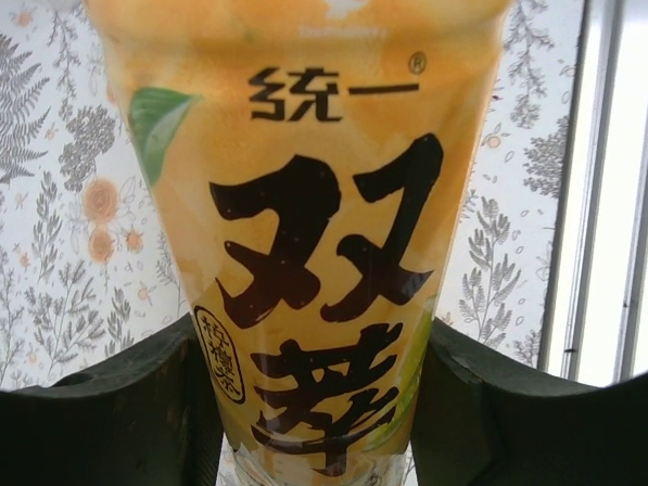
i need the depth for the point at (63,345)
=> 39.9 centimetres.
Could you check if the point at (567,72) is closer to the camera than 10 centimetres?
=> No.
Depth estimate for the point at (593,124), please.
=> 28.1 centimetres.
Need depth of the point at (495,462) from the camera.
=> 6.9 centimetres.
